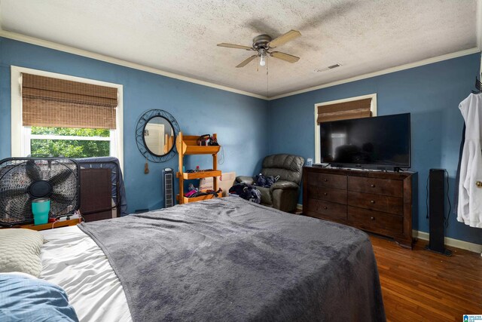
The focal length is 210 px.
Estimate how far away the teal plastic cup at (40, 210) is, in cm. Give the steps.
Opposite edges: (40, 198), (40, 225)
Real size ≈ 18.9 cm
Size in the image = 225 - 198 = 27 px
Depth = focal length · real size / size in the image = 210 · 18.9 / 27 = 147.0 cm
